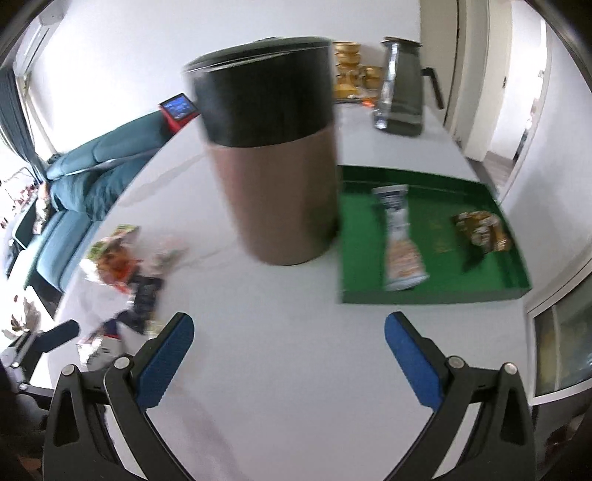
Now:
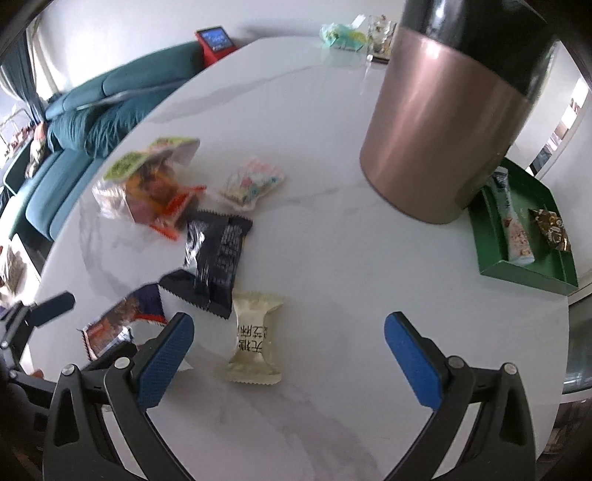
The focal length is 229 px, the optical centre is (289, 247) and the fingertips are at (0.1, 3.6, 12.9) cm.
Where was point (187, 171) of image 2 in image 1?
[134, 248]
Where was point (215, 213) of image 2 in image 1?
[143, 276]
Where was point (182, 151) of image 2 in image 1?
[128, 236]
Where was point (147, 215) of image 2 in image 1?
[110, 279]
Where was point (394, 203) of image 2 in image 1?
[252, 255]
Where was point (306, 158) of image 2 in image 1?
[203, 229]
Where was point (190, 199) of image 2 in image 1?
[133, 268]
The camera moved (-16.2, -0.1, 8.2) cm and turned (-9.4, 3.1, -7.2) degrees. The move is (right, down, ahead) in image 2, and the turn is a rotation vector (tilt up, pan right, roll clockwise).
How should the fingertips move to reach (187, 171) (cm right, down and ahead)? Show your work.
Same point in image 1: (134, 248)
Lens distortion: too large to triangulate
Estimated depth ≈ 23.0 cm
Right of the camera ≈ -11.6 cm
Down from the camera ≈ -8.6 cm
From the fingertips = (right, down, depth) − fingertips = (-11.6, -8.6, 23.0) − (0.1, 3.6, 12.9) = (-11.7, -12.2, 10.1) cm
If I closed now, would that point be between the fingertips? no
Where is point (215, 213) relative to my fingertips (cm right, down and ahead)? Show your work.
Same point in image 1: (143, 276)
Lens distortion: too large to triangulate
Estimated depth ≈ 18.9 cm
Right of the camera ≈ -6.5 cm
Down from the camera ≈ -2.9 cm
From the fingertips = (right, down, depth) − fingertips = (-6.5, -2.9, 18.9) − (0.1, 3.6, 12.9) = (-6.6, -6.5, 6.0) cm
If I closed now, would that point be between the fingertips? no
